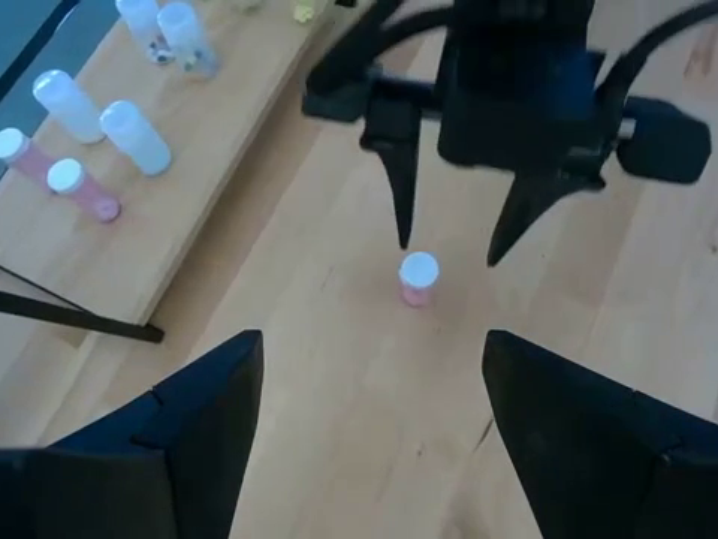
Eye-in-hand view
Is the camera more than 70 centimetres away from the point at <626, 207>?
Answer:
No
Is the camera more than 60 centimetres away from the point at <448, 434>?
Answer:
No
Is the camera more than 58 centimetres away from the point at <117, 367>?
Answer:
No
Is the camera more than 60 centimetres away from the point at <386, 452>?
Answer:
No
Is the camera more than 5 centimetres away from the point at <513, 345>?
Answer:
Yes
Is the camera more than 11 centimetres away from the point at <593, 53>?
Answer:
Yes
